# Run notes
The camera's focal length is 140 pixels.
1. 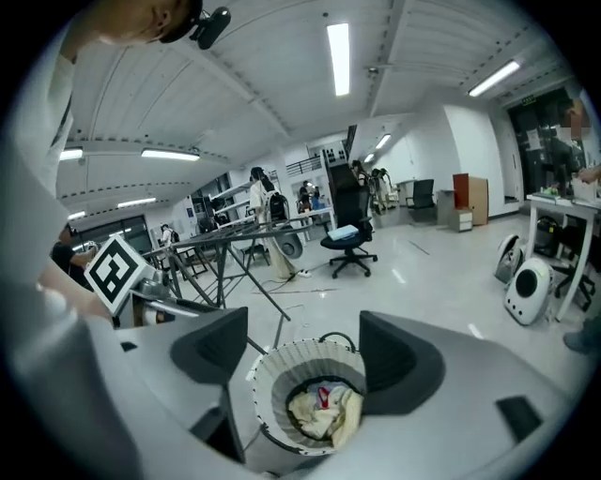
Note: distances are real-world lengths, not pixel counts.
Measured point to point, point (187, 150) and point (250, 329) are 3.64 meters apart.
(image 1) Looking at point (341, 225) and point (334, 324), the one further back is point (341, 225).
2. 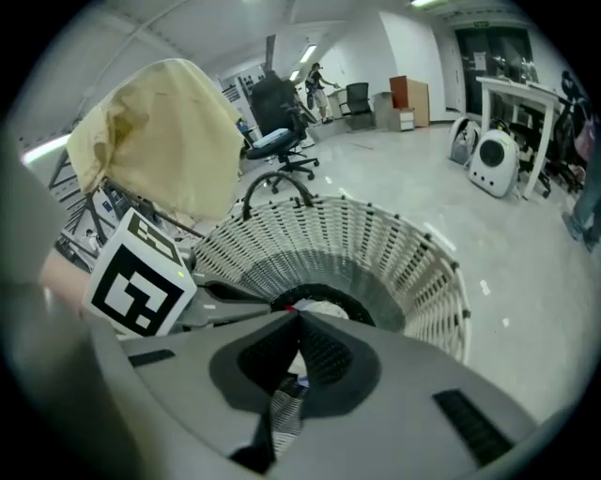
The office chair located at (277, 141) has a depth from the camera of 1.07 meters.
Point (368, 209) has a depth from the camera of 0.18 meters.
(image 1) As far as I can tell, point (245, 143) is 2.97 meters from the camera.
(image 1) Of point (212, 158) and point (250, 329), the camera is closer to point (250, 329).
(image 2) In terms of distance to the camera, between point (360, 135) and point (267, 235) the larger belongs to point (360, 135).
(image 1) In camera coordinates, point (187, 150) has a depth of 2.23 meters.
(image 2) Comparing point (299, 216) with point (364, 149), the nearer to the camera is point (299, 216).
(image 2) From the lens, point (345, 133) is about 2.69 meters away.
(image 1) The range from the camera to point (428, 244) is 1.71 meters.
